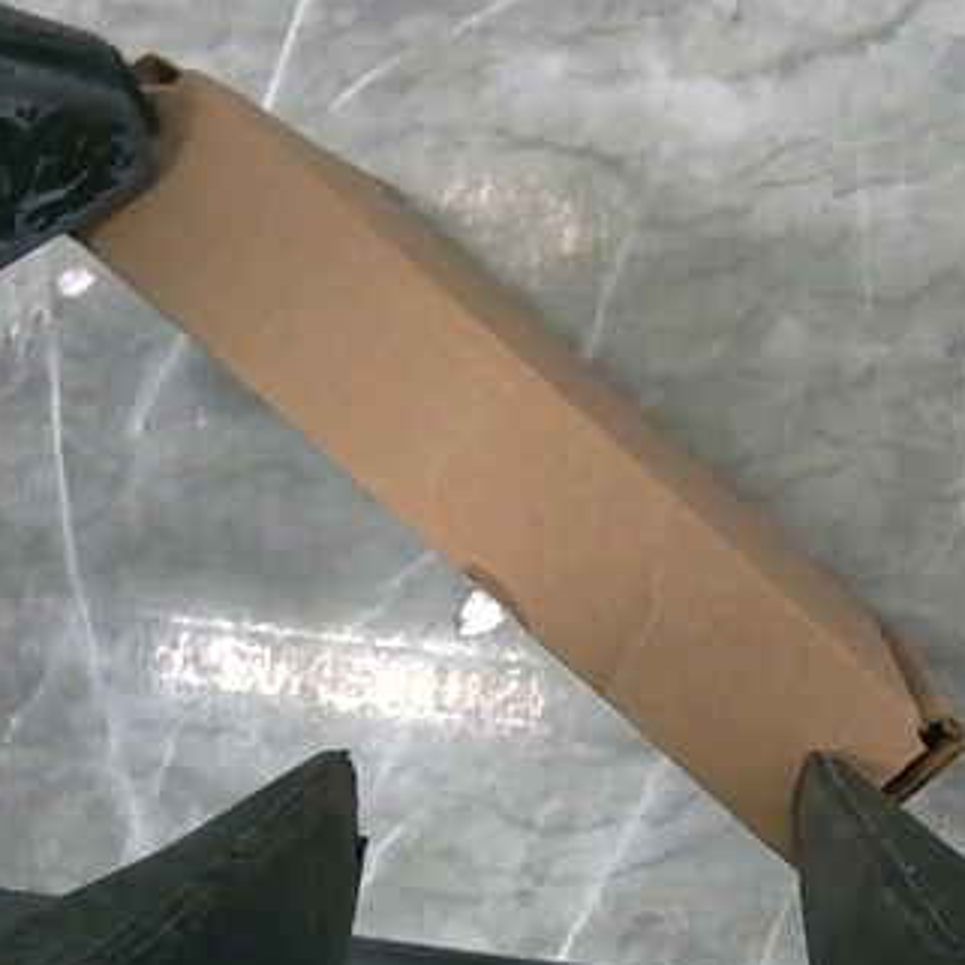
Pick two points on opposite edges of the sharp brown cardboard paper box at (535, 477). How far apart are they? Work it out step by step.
Actual span: about 12.3 cm
Edges: (159, 147), (893, 792)
Apparent span = sqrt((893 - 159)^2 + (792 - 147)^2) = 977 px
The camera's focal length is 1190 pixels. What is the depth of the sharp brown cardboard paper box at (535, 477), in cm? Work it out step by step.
Distance from the camera = focal length * actual span / apparent span = 1190 * 12.3 / 977 = 15.0 cm
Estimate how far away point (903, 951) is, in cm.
9.4
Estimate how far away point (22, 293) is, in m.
0.241
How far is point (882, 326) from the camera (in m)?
0.218
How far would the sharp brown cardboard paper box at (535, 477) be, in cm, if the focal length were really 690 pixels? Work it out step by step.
Distance from the camera = focal length * actual span / apparent span = 690 * 12.3 / 977 = 8.7 cm
